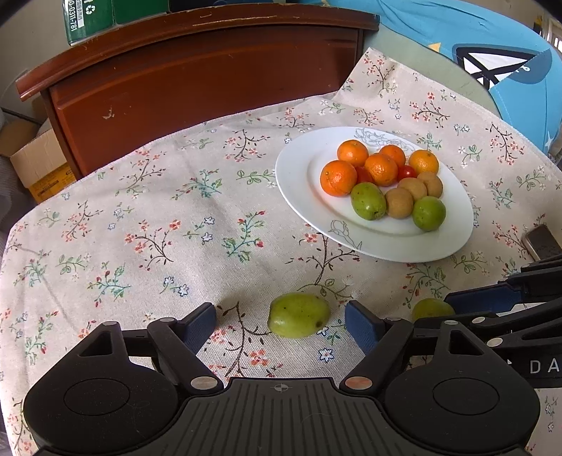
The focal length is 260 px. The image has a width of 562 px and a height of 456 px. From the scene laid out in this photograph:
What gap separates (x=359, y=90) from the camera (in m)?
0.363

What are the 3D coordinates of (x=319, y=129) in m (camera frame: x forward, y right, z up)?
(0.300, 0.046, 0.119)

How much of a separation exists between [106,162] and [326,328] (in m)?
0.311

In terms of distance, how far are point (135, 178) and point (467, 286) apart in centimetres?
34.3

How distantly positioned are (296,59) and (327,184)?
224 mm

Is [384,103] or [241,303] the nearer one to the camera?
[241,303]

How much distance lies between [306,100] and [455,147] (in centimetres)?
22.8

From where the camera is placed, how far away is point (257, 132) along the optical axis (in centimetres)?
30.2

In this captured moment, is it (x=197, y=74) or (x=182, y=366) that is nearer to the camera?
(x=182, y=366)

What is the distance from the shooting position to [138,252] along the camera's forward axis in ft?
0.644

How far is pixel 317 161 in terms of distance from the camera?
0.267 metres

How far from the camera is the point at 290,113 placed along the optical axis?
0.359 metres

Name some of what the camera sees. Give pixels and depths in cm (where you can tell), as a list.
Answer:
- brown wooden cabinet (197, 77): 27.0 cm
- white plate (299, 183): 23.5 cm
- dark phone (541, 243)
- cardboard box (38, 165)

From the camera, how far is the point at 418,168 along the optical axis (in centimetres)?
24.7

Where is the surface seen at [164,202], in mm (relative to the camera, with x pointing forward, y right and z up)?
(232, -110, 26)

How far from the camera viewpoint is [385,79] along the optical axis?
33.5cm

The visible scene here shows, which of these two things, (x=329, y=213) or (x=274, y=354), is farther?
(x=329, y=213)

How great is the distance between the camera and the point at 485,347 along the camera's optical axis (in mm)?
62
